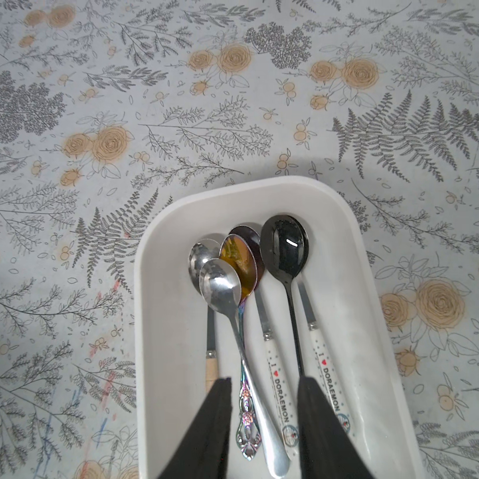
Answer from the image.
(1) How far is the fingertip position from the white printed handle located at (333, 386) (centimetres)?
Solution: 14 centimetres
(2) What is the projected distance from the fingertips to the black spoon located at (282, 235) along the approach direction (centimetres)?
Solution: 15 centimetres
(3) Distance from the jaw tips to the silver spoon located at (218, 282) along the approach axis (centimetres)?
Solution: 13 centimetres
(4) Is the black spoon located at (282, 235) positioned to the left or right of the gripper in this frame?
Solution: right
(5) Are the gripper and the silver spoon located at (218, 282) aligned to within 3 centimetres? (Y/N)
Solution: N
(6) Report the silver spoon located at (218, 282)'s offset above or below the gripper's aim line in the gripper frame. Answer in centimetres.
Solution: 5 centimetres down
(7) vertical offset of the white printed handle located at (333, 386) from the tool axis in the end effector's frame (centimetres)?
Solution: 10 centimetres down
